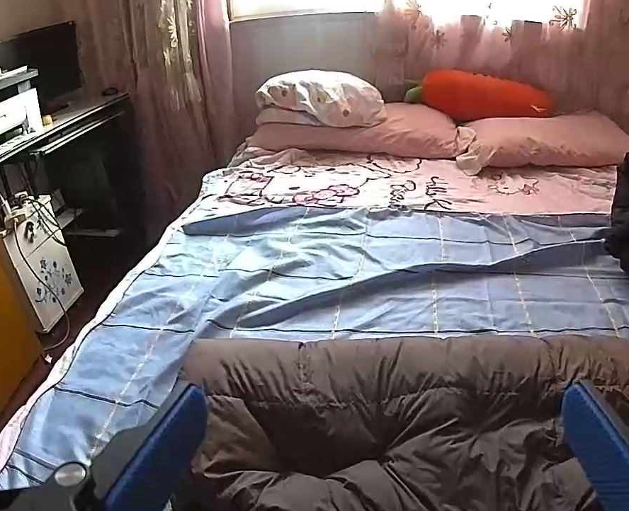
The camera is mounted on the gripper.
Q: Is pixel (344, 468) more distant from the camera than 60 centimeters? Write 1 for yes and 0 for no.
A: 0
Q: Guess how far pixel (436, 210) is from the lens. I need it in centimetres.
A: 98.8 centimeters
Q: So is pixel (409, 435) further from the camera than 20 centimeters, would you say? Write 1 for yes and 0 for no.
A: 1
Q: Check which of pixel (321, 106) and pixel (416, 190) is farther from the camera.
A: Pixel (321, 106)
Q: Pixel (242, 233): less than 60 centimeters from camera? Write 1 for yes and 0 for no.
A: 0
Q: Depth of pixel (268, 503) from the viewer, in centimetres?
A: 31.8 centimeters
